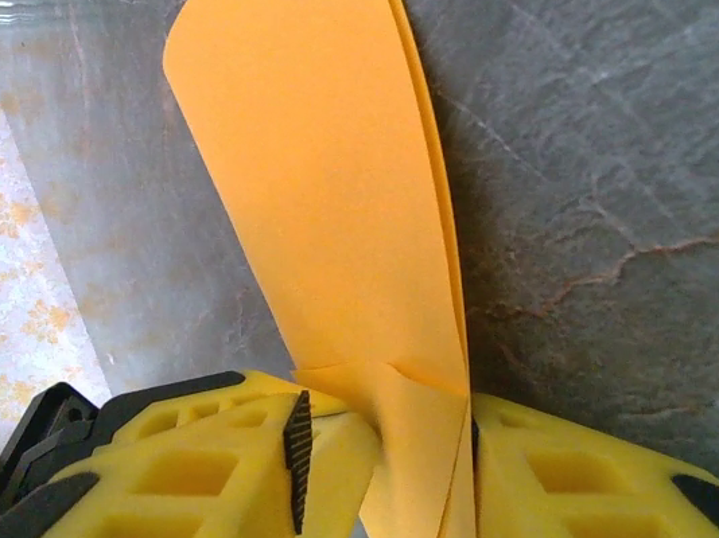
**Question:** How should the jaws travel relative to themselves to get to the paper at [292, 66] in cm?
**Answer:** 1.9 cm left, 5.3 cm up and 4.7 cm forward.

